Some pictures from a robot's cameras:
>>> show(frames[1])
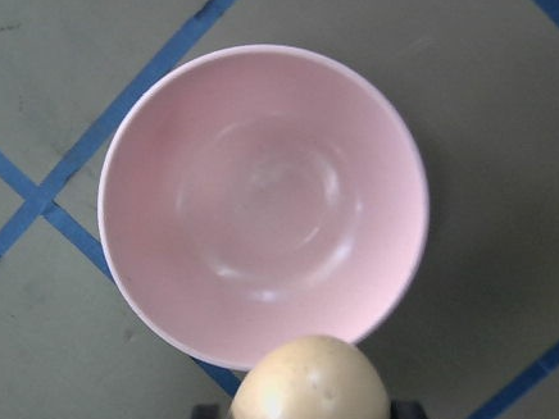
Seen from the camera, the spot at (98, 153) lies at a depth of 29.9 cm.
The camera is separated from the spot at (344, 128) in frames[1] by 26.3 cm.
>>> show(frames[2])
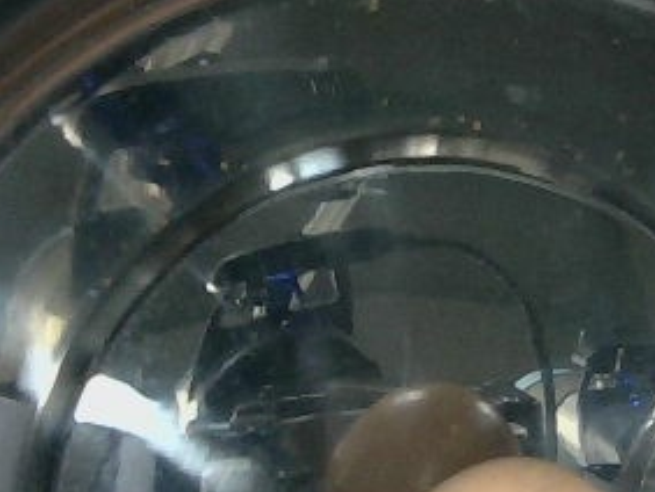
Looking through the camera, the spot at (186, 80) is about 17.7 cm away.
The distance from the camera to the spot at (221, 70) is 17.8 cm.
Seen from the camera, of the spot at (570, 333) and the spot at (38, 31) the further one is the spot at (570, 333).
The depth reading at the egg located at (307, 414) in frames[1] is 13.4 cm.
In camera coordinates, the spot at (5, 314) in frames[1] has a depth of 31.3 cm.
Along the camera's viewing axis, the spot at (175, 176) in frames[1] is 28.4 cm out.
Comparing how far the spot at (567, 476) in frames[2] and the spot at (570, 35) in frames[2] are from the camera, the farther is the spot at (570, 35) in frames[2].
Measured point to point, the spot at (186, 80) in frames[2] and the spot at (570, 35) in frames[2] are 6.4 cm apart.
